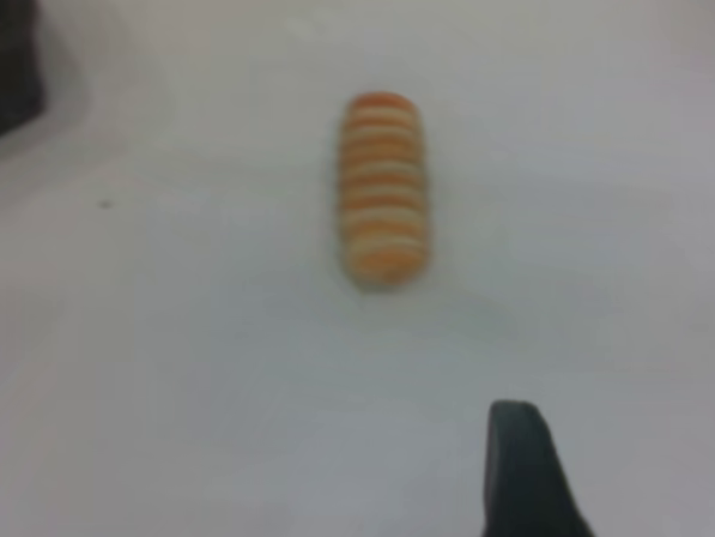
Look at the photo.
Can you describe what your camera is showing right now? A blurry view of an orange-brown, striped oblong object that looks like a bread roll on a pale surface, with a dark gripper finger at the bottom and a dark object at the upper left edge.
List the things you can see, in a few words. striped bread-like object, pale surface, dark gripper finger, dark object at edge
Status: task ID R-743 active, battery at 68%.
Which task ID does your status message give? The task ID is R-743.
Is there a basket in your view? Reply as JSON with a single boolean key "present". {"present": false}
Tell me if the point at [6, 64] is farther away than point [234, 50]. No
